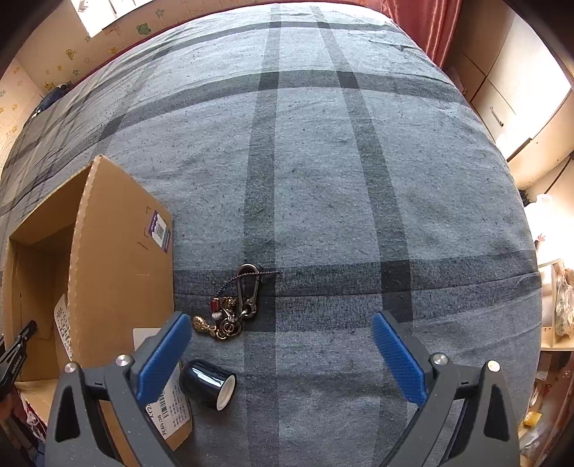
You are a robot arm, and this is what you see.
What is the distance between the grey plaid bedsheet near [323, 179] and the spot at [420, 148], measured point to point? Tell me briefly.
Around 0.133 m, point to point.
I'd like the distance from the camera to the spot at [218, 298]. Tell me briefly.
Looks like 0.176 m.
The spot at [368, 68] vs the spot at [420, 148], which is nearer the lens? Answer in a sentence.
The spot at [420, 148] is the nearer one.
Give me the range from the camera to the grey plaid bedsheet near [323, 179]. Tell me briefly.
0.201 m, roughly.
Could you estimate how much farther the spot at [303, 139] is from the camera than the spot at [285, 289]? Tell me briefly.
About 0.038 m.
